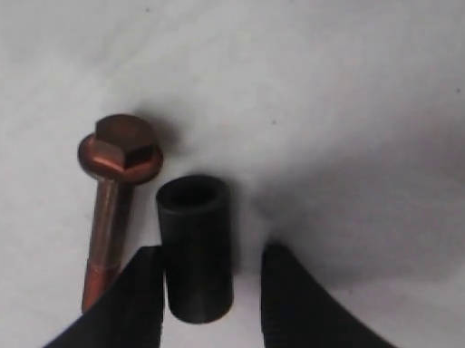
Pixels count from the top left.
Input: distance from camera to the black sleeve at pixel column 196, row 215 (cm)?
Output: 10.1 cm
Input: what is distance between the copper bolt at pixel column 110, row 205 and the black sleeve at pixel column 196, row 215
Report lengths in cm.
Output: 2.3 cm
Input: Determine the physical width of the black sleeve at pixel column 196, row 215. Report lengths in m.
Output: 0.017 m
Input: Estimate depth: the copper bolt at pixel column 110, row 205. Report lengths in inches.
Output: 4.3 in
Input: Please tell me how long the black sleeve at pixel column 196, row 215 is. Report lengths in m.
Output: 0.038 m
